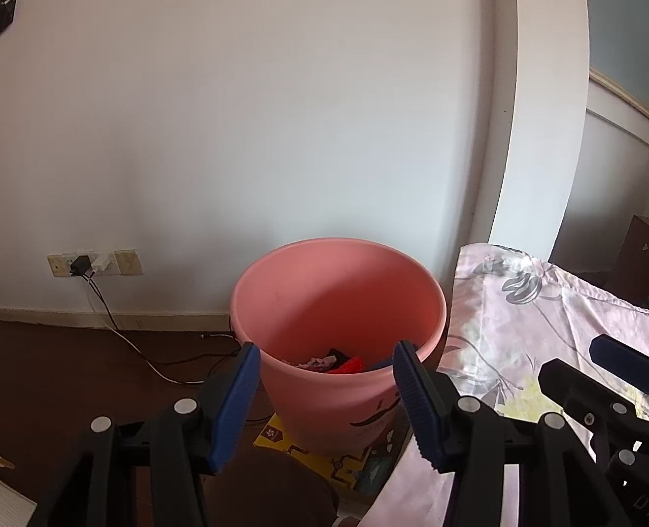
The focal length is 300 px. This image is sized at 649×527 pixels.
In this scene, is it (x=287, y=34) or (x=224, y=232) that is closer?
(x=287, y=34)

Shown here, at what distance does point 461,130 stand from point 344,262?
0.537 meters

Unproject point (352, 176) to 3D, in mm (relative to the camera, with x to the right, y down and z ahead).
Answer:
(69, -216, 733)

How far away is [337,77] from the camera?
1.956ft

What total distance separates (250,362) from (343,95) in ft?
2.203

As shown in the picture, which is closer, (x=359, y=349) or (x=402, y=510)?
(x=402, y=510)

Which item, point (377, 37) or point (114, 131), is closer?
point (377, 37)

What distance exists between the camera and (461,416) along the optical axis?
0.070 meters

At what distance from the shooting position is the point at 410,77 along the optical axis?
0.600 meters

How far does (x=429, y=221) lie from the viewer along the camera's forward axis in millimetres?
815

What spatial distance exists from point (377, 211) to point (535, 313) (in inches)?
20.71

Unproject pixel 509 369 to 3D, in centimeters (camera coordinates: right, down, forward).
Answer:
(19.1, 10.9, 25.9)

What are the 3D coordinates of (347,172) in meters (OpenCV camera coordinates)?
(0.055, -0.224, 0.727)

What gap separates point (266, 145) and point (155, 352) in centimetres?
74.7

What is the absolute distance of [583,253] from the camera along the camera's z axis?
1.090 metres

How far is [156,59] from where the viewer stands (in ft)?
1.694

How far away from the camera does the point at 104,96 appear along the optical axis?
0.537 metres

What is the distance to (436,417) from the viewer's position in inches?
2.82

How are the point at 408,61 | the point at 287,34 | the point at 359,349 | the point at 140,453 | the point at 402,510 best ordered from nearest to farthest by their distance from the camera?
1. the point at 140,453
2. the point at 402,510
3. the point at 359,349
4. the point at 287,34
5. the point at 408,61

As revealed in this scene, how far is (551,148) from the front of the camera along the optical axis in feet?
1.906

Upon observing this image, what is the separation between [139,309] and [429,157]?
1.028m

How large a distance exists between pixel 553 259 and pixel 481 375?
1.239 m

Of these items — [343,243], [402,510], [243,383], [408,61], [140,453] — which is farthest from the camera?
[408,61]
